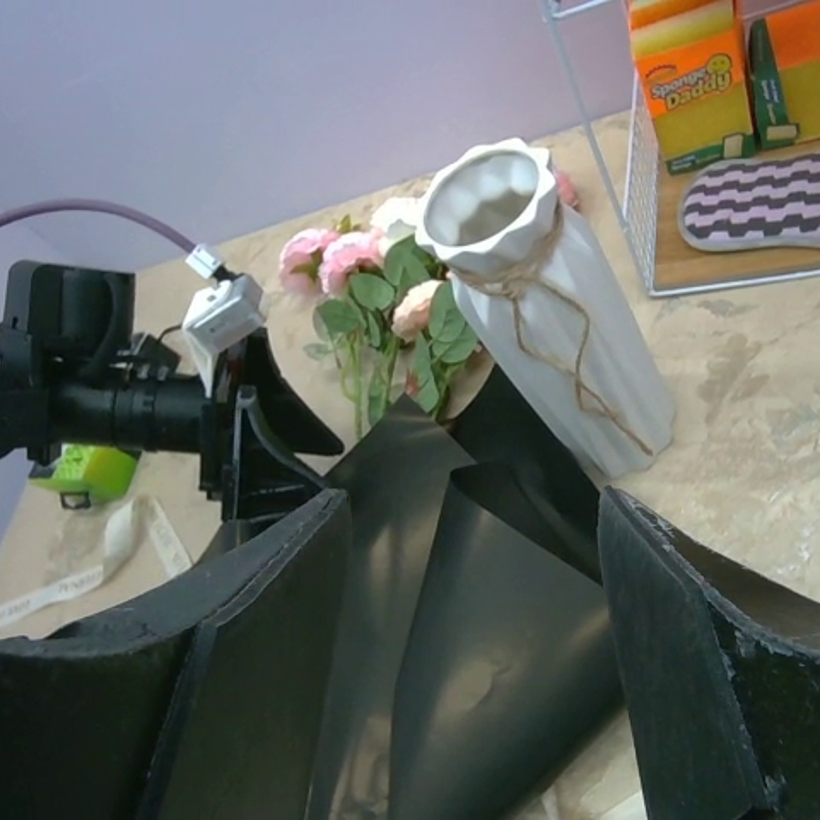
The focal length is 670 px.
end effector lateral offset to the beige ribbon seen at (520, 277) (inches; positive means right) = +0.8
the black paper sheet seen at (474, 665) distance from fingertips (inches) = 9.9
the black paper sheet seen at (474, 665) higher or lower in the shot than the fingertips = lower
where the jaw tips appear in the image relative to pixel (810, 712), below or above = above
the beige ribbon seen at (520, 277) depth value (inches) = 12.1
